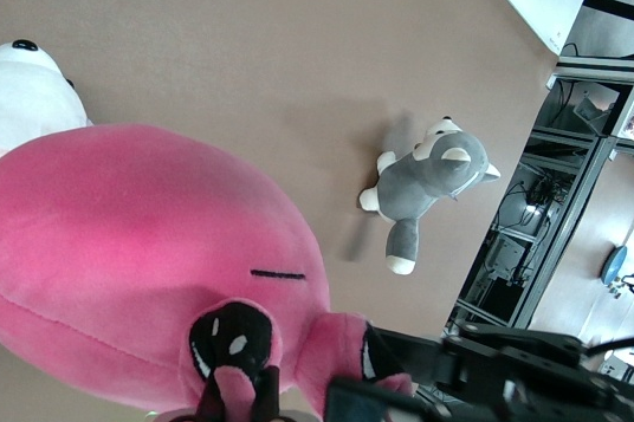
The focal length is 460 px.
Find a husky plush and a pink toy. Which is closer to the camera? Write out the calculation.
Husky plush: at (448, 163), depth ≈ 67.5 cm
Pink toy: at (130, 258), depth ≈ 16.4 cm
Compare the depths: 16.4 < 67.5
Closer: pink toy
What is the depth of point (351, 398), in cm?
17.2
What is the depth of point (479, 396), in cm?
22.8
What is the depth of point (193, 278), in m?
0.17
